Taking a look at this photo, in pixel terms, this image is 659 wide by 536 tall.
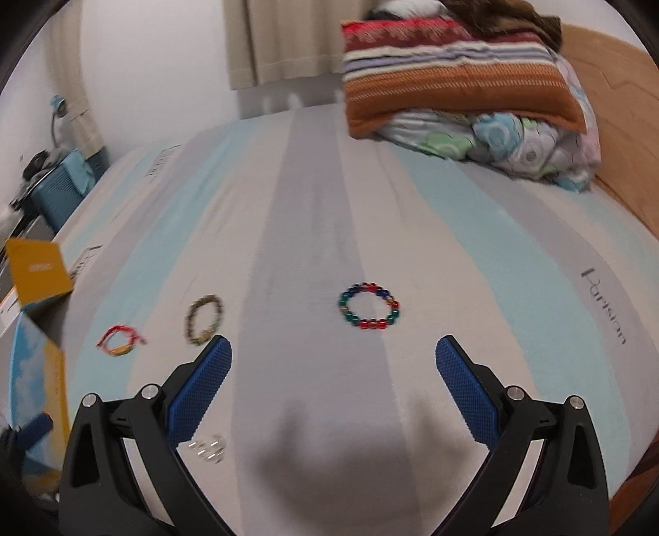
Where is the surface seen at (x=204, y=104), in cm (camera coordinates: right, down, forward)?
(-58.1, -71.9, 83.2)

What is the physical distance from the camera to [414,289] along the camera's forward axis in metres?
0.288

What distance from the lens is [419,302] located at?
274 mm

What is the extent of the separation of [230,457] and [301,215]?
0.363m

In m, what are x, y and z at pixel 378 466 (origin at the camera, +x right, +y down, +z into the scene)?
(0.034, 0.162, 0.160)

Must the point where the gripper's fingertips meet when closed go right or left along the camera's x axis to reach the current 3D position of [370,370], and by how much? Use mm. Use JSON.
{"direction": "right", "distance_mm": 30}

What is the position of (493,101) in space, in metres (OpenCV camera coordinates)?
(0.367, -0.392, 0.412)

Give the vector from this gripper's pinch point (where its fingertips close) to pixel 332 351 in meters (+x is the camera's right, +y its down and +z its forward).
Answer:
(-0.006, 0.045, 0.112)

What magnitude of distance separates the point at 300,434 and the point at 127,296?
0.348 m

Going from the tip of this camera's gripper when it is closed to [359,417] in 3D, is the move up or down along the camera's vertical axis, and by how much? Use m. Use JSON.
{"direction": "down", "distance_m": 0.093}

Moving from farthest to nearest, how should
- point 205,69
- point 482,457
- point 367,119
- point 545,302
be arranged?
point 205,69
point 367,119
point 545,302
point 482,457

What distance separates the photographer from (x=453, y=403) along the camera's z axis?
19.1 centimetres

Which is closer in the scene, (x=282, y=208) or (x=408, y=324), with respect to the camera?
(x=408, y=324)

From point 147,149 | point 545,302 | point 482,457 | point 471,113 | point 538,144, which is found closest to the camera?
point 482,457

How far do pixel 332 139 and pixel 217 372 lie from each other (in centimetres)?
72.4

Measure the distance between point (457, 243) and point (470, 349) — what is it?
0.170m

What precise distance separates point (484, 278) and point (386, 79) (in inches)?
21.59

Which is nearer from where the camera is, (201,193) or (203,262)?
(203,262)

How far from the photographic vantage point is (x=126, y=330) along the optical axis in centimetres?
25.6

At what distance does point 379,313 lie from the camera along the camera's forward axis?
0.268 metres

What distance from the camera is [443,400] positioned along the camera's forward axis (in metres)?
0.194

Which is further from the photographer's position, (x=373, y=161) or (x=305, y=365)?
(x=373, y=161)

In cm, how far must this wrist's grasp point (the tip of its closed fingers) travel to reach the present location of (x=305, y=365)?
12.2

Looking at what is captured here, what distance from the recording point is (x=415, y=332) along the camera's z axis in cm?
24.9

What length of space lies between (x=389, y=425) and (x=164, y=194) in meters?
0.729

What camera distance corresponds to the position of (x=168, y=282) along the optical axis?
323mm

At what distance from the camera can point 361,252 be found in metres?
0.341
